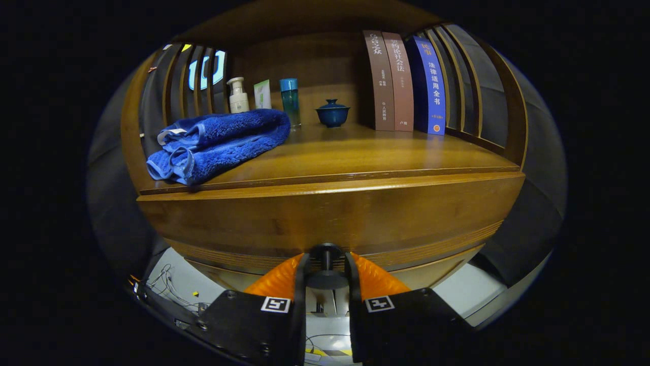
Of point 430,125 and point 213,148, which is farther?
point 430,125

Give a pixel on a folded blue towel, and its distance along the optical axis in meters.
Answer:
(219, 142), 0.138 meters

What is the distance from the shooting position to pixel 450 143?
18.8cm

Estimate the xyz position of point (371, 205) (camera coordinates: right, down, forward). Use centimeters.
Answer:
(2.9, 1.2, 11.0)

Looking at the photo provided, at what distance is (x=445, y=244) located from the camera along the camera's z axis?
0.133m

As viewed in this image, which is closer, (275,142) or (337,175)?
(337,175)

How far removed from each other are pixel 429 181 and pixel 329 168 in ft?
0.248

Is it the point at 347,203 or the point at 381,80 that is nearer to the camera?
the point at 347,203

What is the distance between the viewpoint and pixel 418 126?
0.895 ft

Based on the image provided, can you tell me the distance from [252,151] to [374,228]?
0.152 meters

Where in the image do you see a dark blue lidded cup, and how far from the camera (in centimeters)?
(332, 113), 28.7 centimeters

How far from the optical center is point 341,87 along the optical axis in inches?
13.99

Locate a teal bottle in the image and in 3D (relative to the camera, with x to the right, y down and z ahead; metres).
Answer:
(291, 102), at (-0.080, -0.213, 0.302)

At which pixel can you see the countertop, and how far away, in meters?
(366, 150), 0.158 meters

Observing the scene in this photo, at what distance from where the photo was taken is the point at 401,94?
22.6 centimetres

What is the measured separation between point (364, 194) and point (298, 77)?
1.395 ft

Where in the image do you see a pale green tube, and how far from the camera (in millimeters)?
(262, 94), 283 millimeters

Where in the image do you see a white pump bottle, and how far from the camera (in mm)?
(237,95), 272 mm

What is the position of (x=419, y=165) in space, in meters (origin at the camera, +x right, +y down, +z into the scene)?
(0.071, -0.021, 0.116)

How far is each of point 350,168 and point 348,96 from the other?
14.33 inches

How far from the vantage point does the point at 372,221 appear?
118 mm

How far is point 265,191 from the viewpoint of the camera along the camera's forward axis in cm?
11.1

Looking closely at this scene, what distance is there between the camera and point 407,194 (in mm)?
106
